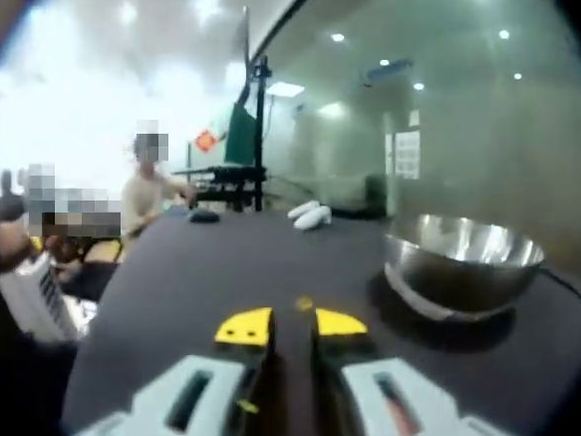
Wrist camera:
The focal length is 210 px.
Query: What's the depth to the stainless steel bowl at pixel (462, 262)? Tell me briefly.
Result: I'd say 10.2 cm.
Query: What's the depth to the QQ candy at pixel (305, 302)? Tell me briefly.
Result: I'd say 21.8 cm.
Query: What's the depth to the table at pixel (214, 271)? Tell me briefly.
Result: I'd say 28.7 cm.
